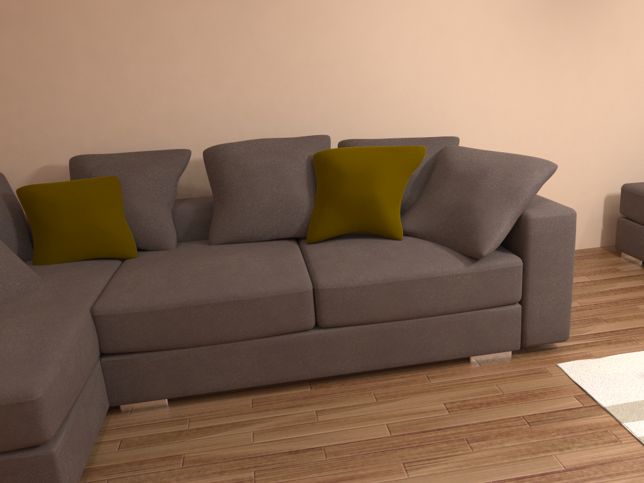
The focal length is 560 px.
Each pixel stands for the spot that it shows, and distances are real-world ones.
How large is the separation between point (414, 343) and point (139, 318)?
1.30m

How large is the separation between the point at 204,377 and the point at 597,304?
2358mm

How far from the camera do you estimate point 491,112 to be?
12.9 ft

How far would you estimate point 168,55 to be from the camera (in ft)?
11.6

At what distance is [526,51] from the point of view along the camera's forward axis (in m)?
3.85

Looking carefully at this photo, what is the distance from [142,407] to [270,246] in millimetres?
1051

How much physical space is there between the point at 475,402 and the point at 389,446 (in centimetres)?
50

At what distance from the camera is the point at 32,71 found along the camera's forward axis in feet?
11.4

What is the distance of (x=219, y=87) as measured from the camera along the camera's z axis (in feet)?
12.0

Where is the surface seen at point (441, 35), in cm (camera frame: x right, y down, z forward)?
(80, -138, 374)

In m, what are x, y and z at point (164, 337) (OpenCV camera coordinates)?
(-0.71, 0.43, 2.52)

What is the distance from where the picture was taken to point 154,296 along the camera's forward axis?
2523 mm

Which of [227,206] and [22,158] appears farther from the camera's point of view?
[22,158]

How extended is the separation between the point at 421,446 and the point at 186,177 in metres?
2.38

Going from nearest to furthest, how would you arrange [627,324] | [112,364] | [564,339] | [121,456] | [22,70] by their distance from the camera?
[121,456]
[112,364]
[564,339]
[627,324]
[22,70]

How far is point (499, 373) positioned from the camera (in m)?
2.72

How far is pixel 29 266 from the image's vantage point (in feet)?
9.96

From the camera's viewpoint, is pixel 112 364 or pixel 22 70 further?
pixel 22 70

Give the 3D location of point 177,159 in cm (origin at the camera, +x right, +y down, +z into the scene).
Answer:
(-87, -50, 337)

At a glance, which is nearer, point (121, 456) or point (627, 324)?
point (121, 456)

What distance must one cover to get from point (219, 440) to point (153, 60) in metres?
2.40

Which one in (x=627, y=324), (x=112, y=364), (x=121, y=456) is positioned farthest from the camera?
(x=627, y=324)

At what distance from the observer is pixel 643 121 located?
412 cm
